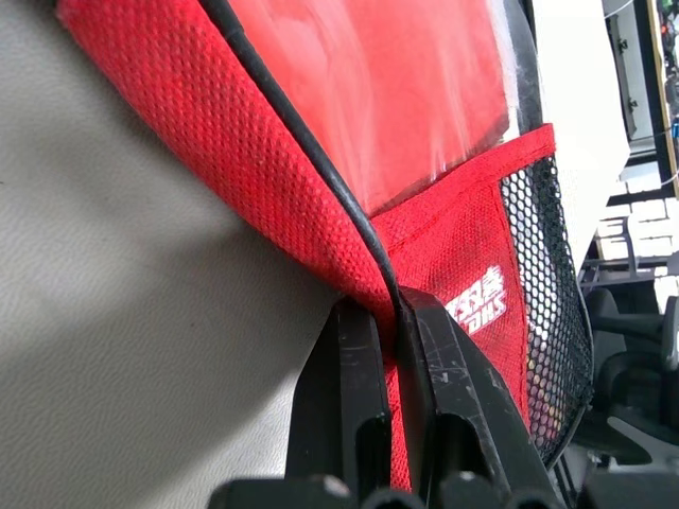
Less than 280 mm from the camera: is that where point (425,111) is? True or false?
True.

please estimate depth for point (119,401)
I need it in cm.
About 7.8 cm from the camera.

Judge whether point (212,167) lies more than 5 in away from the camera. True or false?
False.

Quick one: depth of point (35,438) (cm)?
The camera is 6.8 cm from point (35,438).

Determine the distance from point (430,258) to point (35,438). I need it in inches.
They're about 3.9 in apart.

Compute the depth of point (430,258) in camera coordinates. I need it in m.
It's 0.123 m away.

